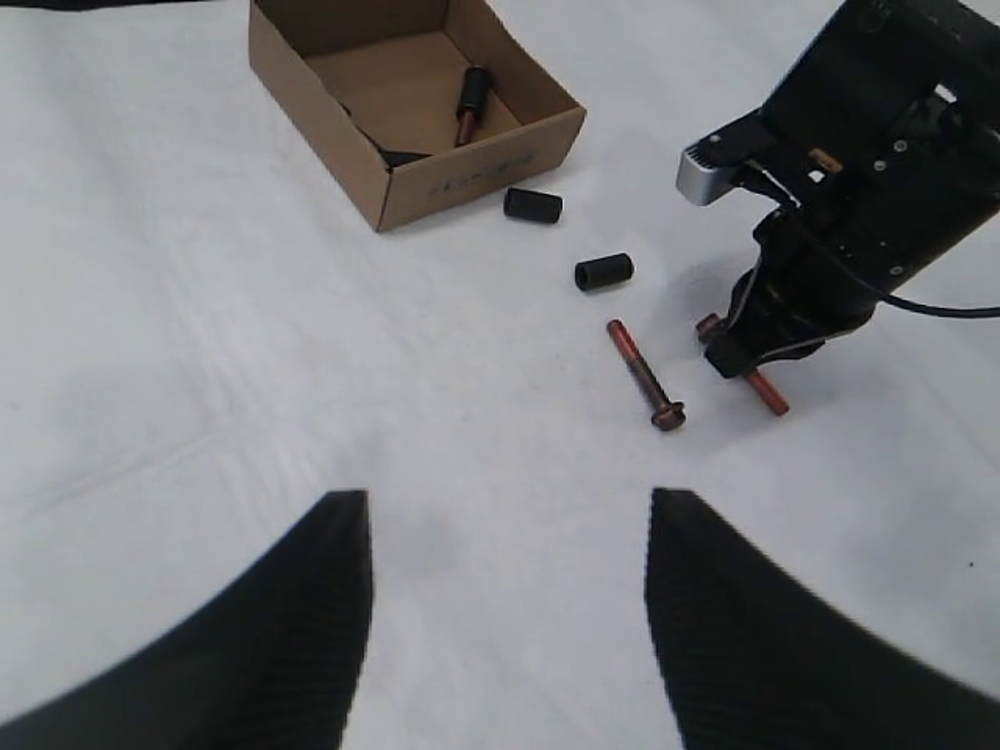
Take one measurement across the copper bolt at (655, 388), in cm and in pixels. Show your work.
Real span ≈ 6.2 cm
Edge pixels: (629, 333), (675, 429)
Apparent span = √((675 − 629)² + (429 − 333)²) = 106 px
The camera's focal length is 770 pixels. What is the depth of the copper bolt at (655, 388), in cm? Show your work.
Distance from the camera = focal length × real span / apparent span = 770 × 6.2 / 106 = 45.0 cm
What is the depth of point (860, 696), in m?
0.066
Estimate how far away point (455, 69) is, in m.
0.541
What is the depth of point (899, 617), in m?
0.412
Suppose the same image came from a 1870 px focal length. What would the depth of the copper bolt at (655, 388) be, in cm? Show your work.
Distance from the camera = focal length × real span / apparent span = 1870 × 6.2 / 106 = 109.4 cm
